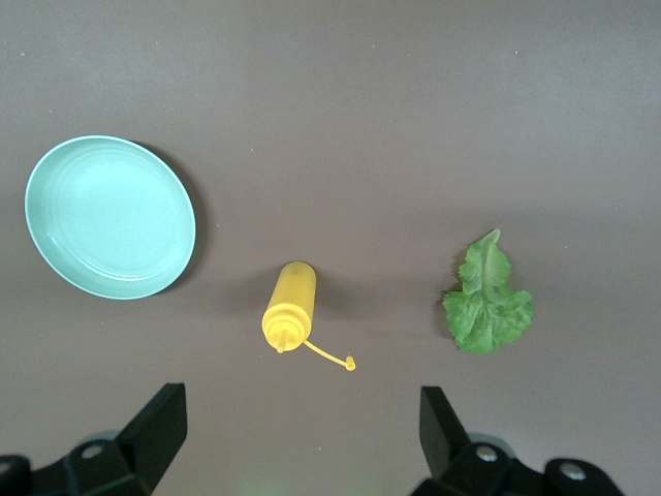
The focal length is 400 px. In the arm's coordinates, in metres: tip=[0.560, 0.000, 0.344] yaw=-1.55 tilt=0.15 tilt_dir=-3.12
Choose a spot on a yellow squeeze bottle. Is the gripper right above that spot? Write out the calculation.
Yellow squeeze bottle: pixel (287, 317)
Spot straight below the gripper: (321, 223)
Error right in the picture: about -0.030 m
Error up in the picture: about -0.058 m
Picture right, in the arm's axes = (cos(yaw), sin(yaw)) = (cos(-1.55), sin(-1.55)) = (0.021, -1.000)
Picture up, in the arm's axes = (-sin(yaw), cos(yaw)) = (1.000, 0.021)
Move = error right * picture right + error up * picture up = -0.030 * (0.021, -1.000) + (-0.058) * (1.000, 0.021) = (-0.059, 0.029) m
Target = tip + move = (0.560, 0.000) + (-0.059, 0.029) = (0.501, 0.029) m
Length of the move = sqrt((-0.059)^2 + 0.029^2) = 0.066 m
Lined up (within 0.02 m)? 0.066 >= 0.02, so no
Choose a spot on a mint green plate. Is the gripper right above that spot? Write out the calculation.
Mint green plate: pixel (111, 217)
Spot straight below the gripper: (321, 223)
Error right in the picture: about -0.257 m
Error up in the picture: about 0.013 m
Picture right, in the arm's axes = (cos(yaw), sin(yaw)) = (cos(-1.55), sin(-1.55)) = (0.021, -1.000)
Picture up, in the arm's axes = (-sin(yaw), cos(yaw)) = (1.000, 0.021)
Move = error right * picture right + error up * picture up = -0.257 * (0.021, -1.000) + 0.013 * (1.000, 0.021) = (0.008, 0.257) m
Target = tip + move = (0.560, 0.000) + (0.008, 0.257) = (0.568, 0.257) m
Length of the move = sqrt(0.008^2 + 0.257^2) = 0.257 m
Lined up (within 0.02 m)? 0.257 >= 0.02, so no
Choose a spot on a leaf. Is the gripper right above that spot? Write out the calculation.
Leaf: pixel (490, 314)
Spot straight below the gripper: (321, 223)
Error right in the picture: about 0.220 m
Error up in the picture: about -0.124 m
Picture right, in the arm's axes = (cos(yaw), sin(yaw)) = (cos(-1.55), sin(-1.55)) = (0.021, -1.000)
Picture up, in the arm's axes = (-sin(yaw), cos(yaw)) = (1.000, 0.021)
Move = error right * picture right + error up * picture up = 0.220 * (0.021, -1.000) + (-0.124) * (1.000, 0.021) = (-0.119, -0.223) m
Target = tip + move = (0.560, 0.000) + (-0.119, -0.223) = (0.441, -0.223) m
Length of the move = sqrt((-0.119)^2 + (-0.223)^2) = 0.253 m
Lined up (within 0.02 m)? 0.253 >= 0.02, so no
